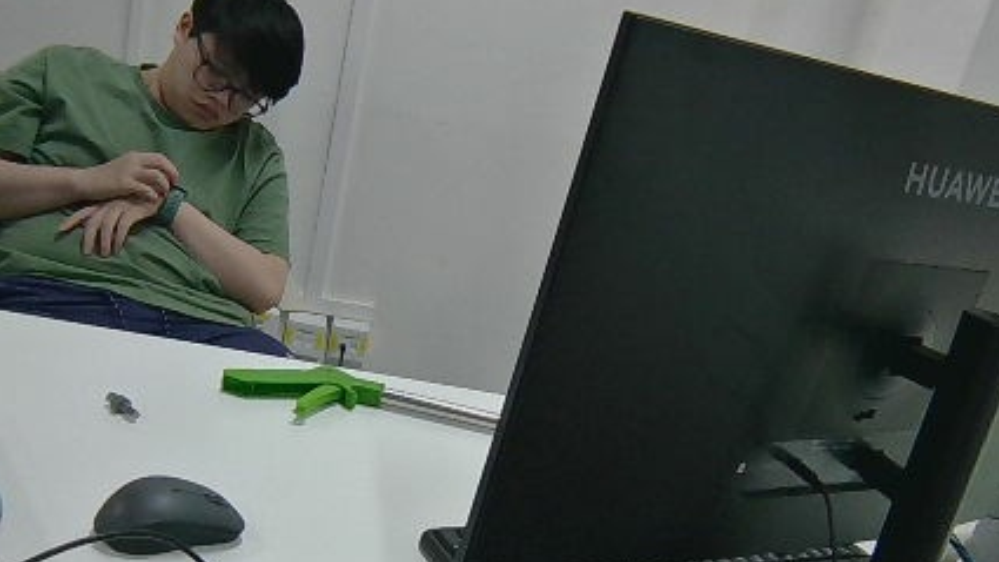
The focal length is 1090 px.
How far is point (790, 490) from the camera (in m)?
0.72
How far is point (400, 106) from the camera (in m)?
2.30
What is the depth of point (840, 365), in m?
0.68
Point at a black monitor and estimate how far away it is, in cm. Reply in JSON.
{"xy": [783, 217], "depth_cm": 59.5}
